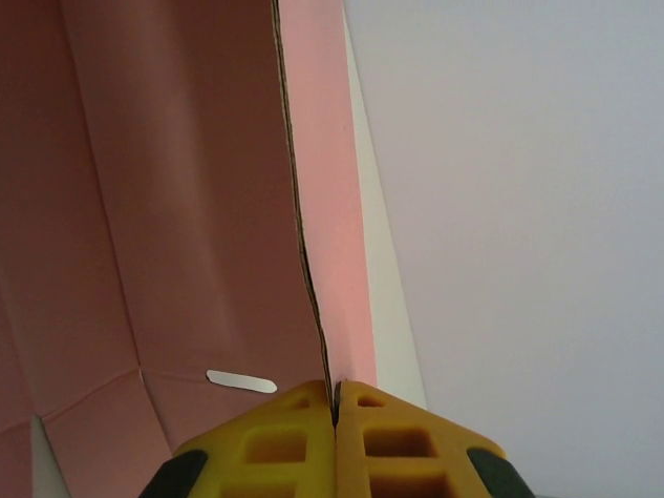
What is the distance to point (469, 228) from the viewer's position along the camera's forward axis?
48.6 cm

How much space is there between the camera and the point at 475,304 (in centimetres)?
51.8

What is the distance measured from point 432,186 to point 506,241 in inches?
4.18

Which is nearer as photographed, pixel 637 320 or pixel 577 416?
pixel 637 320

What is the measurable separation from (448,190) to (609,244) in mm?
180

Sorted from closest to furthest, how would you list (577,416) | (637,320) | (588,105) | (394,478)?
(394,478) < (588,105) < (637,320) < (577,416)

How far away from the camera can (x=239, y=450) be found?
0.07 metres

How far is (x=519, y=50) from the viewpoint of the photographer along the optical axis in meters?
0.40

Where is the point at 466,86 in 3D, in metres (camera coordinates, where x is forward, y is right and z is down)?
(0.431, 0.142, -0.171)

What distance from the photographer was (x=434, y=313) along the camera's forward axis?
0.54 meters

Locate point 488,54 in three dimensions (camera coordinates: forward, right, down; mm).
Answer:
(413, 159, -198)

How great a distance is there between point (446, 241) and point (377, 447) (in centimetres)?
45.1

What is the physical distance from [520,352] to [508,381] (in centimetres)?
5.0

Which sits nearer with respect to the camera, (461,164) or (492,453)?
(492,453)

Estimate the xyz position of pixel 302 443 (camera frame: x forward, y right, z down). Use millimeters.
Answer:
(71, -5, 34)

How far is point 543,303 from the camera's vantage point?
48.7 cm

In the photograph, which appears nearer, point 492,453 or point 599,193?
point 492,453

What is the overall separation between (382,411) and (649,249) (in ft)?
1.56

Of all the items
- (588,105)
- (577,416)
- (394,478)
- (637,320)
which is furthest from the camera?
(577,416)

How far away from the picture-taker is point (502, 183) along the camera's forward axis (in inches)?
17.84

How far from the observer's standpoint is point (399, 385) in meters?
0.47

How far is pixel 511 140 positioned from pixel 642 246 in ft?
0.58

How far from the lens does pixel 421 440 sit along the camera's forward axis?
70 mm
